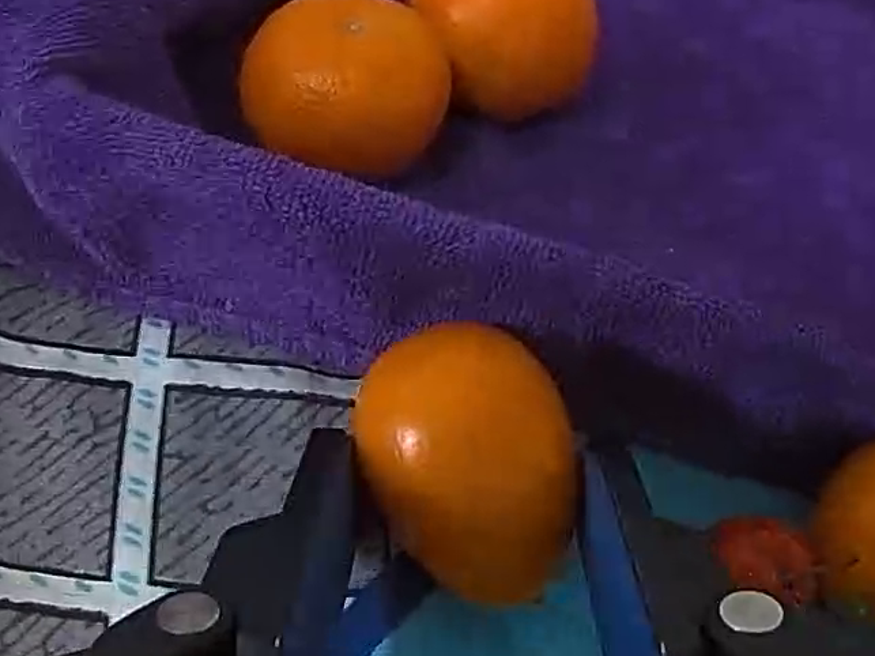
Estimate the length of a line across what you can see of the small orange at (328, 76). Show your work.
Physical size ≈ 3.9 cm
Endpoints: (244, 56), (446, 104)
Size in pixels = √((446 - 244)² + (104 - 56)²) = 208 px
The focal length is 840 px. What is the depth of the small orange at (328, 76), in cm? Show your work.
Distance = focal length · physical size / size in pixels = 840 · 3.9 / 208 = 15.8 cm
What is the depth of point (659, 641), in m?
0.07
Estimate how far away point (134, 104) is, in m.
0.13
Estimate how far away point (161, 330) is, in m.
0.14
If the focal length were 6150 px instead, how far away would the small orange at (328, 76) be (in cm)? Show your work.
Distance = focal length · physical size / size in pixels = 6150 · 3.9 / 208 = 115.3 cm
